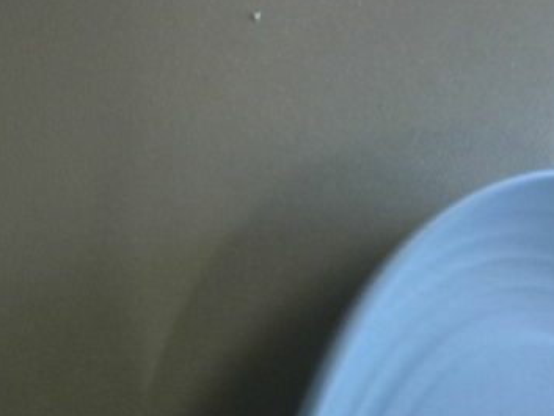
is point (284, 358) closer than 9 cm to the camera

No.

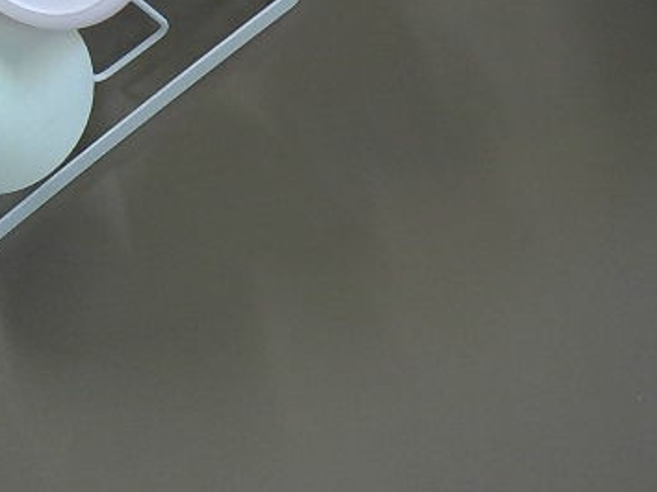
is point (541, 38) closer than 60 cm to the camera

Yes.

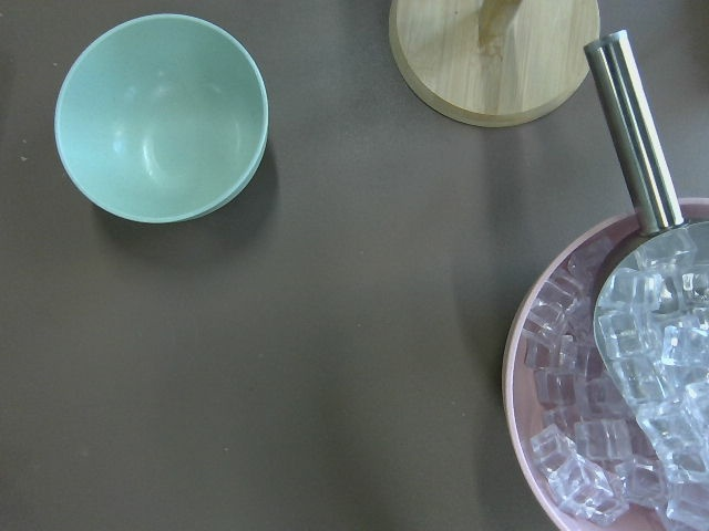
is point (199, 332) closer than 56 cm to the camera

Yes.

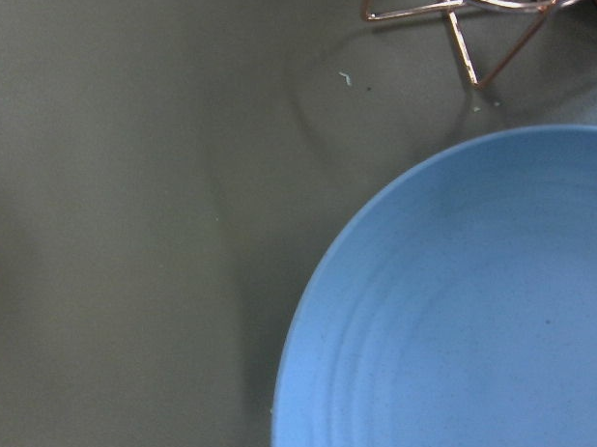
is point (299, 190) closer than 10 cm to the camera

No.

